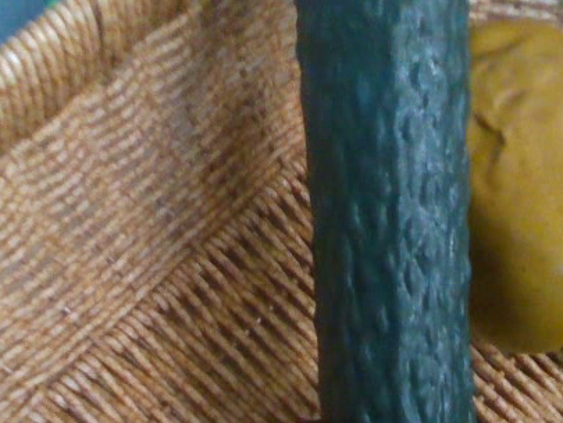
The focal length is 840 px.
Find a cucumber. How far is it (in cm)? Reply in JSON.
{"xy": [389, 272], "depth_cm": 15.0}
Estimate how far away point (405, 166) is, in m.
0.149
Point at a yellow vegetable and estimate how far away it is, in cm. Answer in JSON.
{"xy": [549, 189], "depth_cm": 20.1}
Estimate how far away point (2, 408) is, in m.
0.223
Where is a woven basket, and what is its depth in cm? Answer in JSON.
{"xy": [77, 344], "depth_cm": 23.1}
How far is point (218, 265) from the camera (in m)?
0.247
